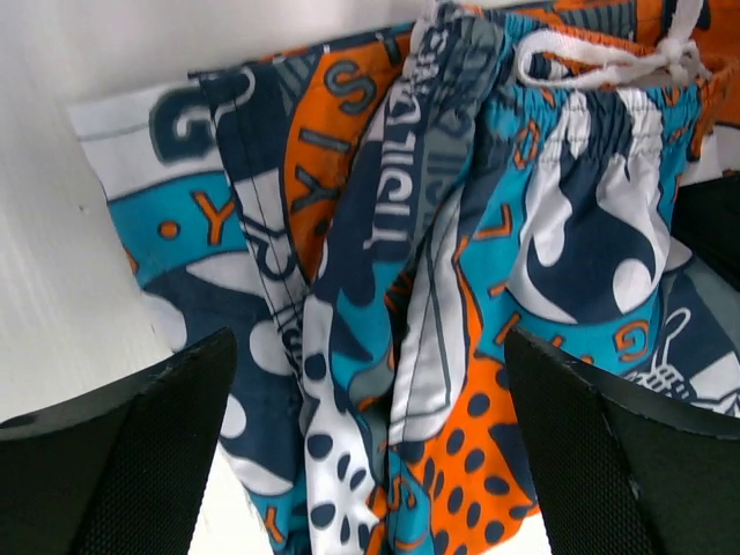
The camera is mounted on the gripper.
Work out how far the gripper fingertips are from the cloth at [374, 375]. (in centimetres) 2.7 cm
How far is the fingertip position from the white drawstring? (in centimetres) 19.4 cm
